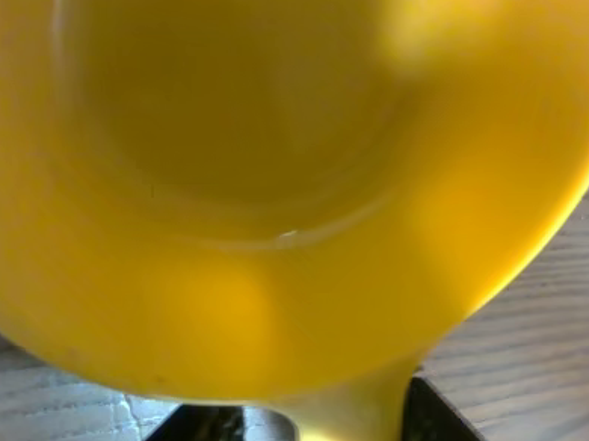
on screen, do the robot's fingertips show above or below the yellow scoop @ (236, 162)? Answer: below
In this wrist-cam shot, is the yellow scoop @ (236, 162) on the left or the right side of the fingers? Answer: left
